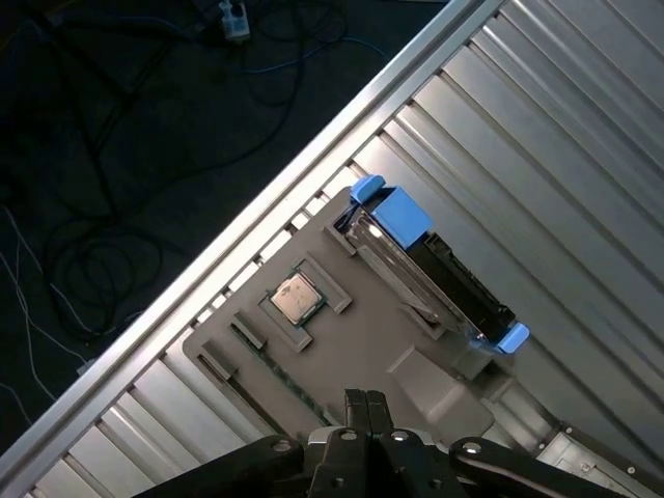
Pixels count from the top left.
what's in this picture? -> A wrist-camera view of a black gripper over a grey fixture on a ribbed metal surface, with a CPU-like chip, thin strips standing in slots and a drive-like part with blue plastic pieces, and cables on the dark floor beyond.
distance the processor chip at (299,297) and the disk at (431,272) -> about 15.5 centimeters
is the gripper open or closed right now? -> It's closed, with the two black fingers together.
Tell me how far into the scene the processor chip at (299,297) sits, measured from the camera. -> about 34.5 centimeters
